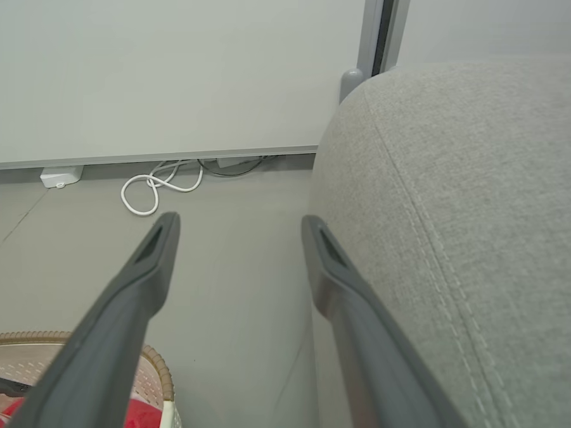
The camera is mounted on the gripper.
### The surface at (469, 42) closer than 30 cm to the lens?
No

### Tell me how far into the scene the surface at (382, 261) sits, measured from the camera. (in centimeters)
Maybe 17.7 cm.

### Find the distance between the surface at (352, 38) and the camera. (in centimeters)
It's about 55.3 cm away.

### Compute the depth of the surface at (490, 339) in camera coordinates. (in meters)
I'd say 0.123 m.

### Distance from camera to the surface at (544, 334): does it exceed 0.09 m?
Yes

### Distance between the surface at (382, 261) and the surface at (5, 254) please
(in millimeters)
Somewhere around 747 mm.

